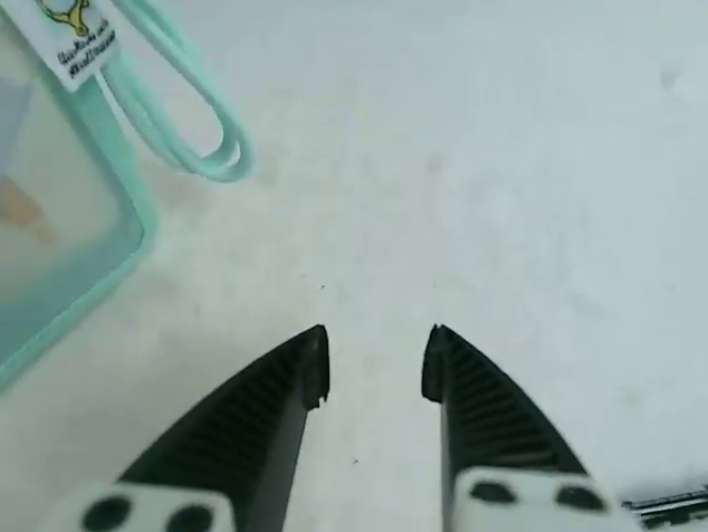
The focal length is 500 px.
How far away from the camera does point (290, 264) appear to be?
23.9cm

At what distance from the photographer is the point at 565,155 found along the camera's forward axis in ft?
0.91

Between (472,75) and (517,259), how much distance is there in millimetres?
129

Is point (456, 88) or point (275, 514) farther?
point (456, 88)

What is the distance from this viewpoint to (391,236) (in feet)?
0.81

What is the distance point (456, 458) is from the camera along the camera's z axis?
3.46 inches

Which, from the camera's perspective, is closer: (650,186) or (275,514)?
(275,514)

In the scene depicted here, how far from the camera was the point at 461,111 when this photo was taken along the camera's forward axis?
0.29 m

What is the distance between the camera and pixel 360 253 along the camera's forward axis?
24.2 centimetres

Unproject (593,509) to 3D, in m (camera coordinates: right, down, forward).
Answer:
(0.036, 0.036, 0.074)

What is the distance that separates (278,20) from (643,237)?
0.813 ft

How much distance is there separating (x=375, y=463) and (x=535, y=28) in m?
0.29

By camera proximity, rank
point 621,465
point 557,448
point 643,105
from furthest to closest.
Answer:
point 643,105 > point 621,465 > point 557,448

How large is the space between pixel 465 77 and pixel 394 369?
7.40 inches

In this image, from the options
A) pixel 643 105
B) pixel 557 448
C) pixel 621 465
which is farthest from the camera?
pixel 643 105

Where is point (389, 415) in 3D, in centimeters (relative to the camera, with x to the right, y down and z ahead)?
(1.4, 6.1, 20.7)

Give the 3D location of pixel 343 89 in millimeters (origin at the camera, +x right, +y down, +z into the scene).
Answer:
(-6, -103, 294)

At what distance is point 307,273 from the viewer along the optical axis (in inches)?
9.29

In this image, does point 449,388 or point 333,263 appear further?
point 333,263

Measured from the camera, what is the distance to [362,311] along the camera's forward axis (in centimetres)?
22.7

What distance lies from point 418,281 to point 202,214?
0.370 ft

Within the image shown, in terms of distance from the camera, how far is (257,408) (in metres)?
0.10

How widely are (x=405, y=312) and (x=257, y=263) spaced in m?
0.07
